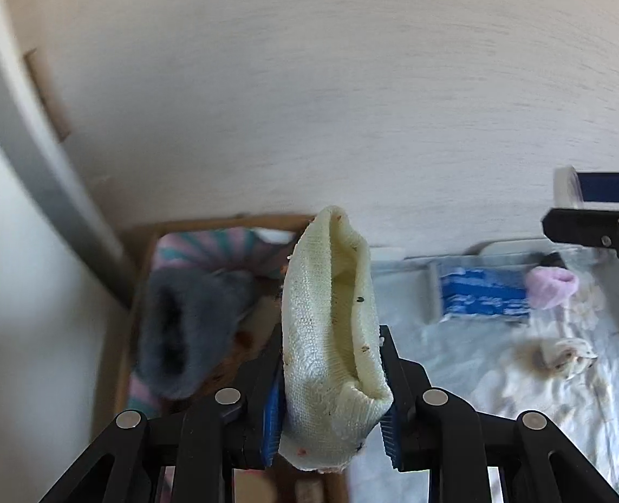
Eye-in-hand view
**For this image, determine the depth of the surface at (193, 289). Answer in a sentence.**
The estimated depth of the surface at (193, 289) from the camera is 20.9 cm.

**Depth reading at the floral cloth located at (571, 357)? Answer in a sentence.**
The distance from the camera to the floral cloth located at (571, 357) is 27.8 cm.

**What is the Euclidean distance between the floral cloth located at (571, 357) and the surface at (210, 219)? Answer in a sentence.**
The Euclidean distance from the floral cloth located at (571, 357) to the surface at (210, 219) measures 42.0 cm.

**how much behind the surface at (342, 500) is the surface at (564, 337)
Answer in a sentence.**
The surface at (564, 337) sits deeper in the scene than the surface at (342, 500), by 12.7 cm.

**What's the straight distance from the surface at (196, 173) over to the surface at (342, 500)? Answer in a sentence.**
The actual distance between the surface at (196, 173) and the surface at (342, 500) is close to 27.8 cm.

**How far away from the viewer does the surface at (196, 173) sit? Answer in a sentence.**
Relative to the camera, the surface at (196, 173) sits at a depth of 27.3 cm.

